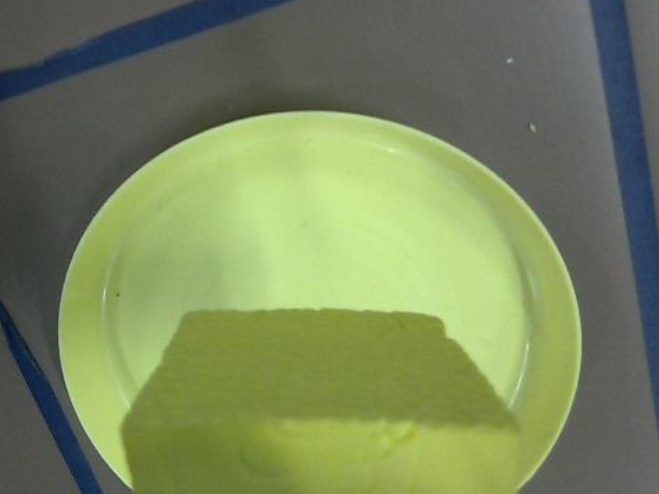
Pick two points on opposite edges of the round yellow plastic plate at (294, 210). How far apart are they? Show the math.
Real span ≈ 18.2 cm
Edge pixels: (62, 298), (573, 294)
Span in pixels = √((573 - 62)² + (298 - 294)²) = 511 px
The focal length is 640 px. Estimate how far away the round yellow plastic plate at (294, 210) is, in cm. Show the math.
Depth = focal length × real span / span in pixels = 640 × 18.2 / 511 = 22.8 cm
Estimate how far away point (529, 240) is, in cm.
22.0
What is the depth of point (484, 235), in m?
0.225
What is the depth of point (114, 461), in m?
0.258
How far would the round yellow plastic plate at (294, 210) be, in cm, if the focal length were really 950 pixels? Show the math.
Depth = focal length × real span / span in pixels = 950 × 18.2 / 511 = 33.8 cm
